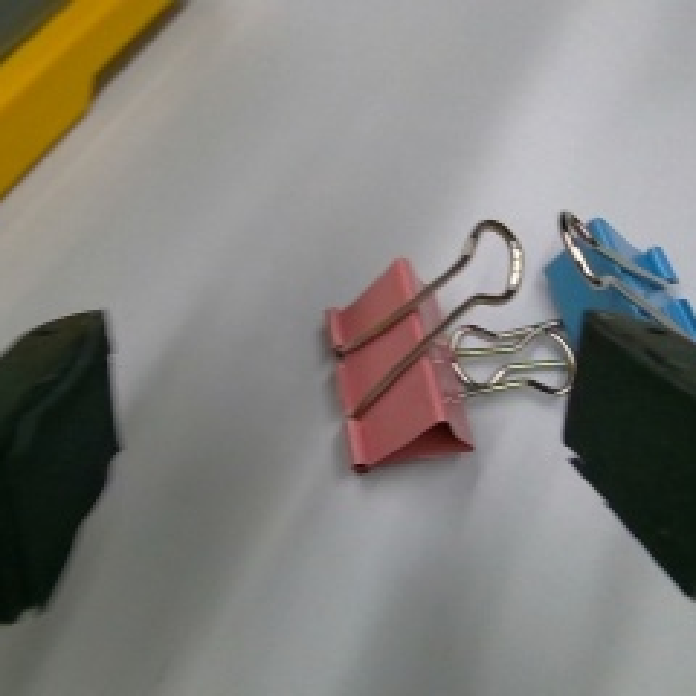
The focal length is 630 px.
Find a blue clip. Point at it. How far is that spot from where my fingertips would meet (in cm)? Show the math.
Where the fingertips would meet: at (355, 390), depth ≈ 11.4 cm
Blue clip: at (619, 279), depth ≈ 13.1 cm
Forward = object depth - fingertip depth = 13.1 - 11.4 = 1.7 cm
Right of the fingertips ≈ 5.7 cm
Down from the fingertips ≈ -2.2 cm
Total distance = √(forward² + right² + down²) = √(1.7² + 5.7² + (-2.2)²) = 6.3 cm
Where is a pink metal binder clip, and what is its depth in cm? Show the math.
Pixel: (407, 384)
Opposite edges: (391, 263), (468, 422)
Size in pixels = √((468 - 391)² + (422 - 263)²) = 177 px
Real size ≈ 4.0 cm
Distance from the camera = focal length · real size / size in pixels = 630 · 4.0 / 177 = 14.2 cm
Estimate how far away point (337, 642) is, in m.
0.126
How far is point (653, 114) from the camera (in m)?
0.186
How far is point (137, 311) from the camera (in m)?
0.174
